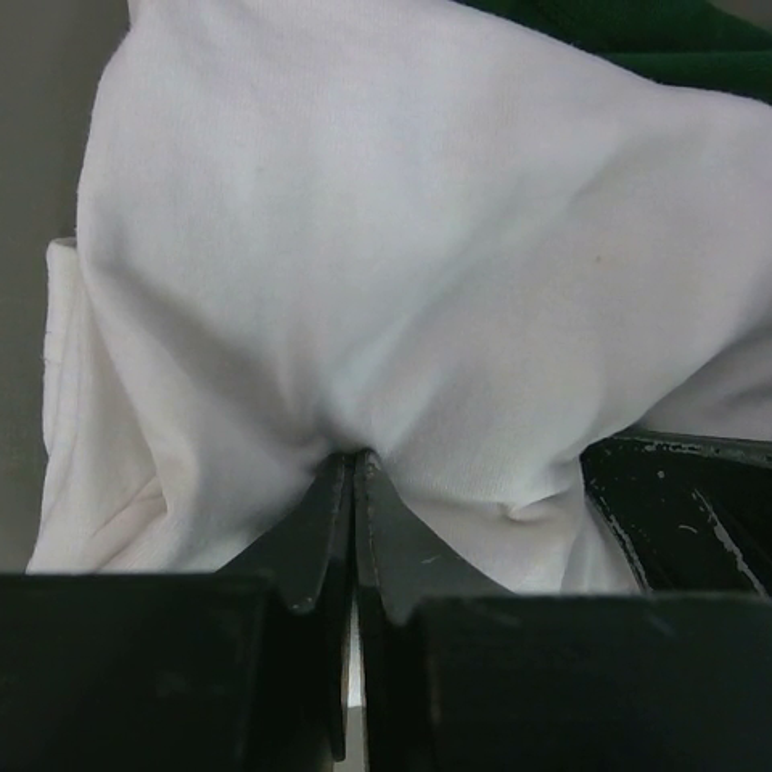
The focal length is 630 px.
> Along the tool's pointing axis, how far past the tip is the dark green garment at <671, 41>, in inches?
3.2
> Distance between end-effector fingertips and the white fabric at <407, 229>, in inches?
2.3
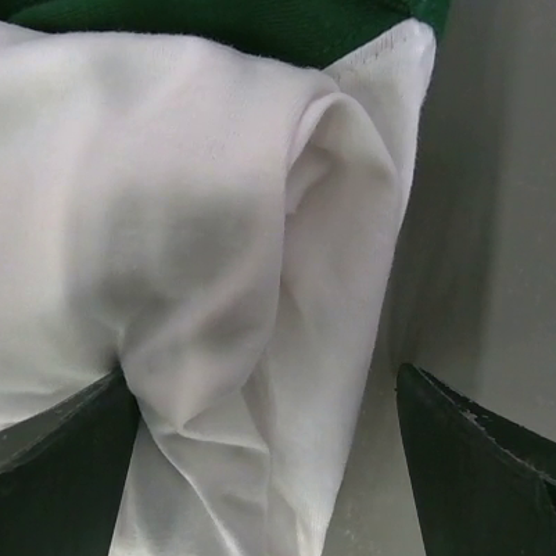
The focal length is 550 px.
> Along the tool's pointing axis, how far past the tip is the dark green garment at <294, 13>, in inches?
1.2
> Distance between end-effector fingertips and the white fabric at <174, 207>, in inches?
2.4
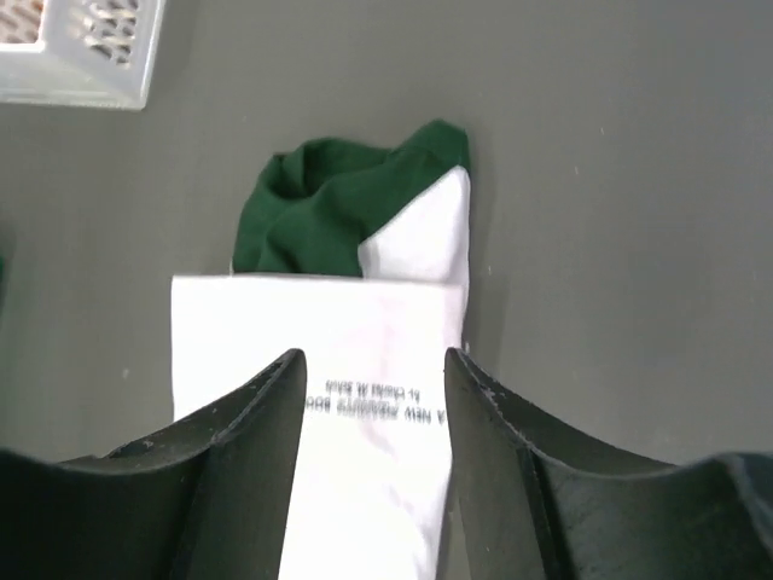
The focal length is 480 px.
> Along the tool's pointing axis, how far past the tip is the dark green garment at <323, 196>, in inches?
6.2
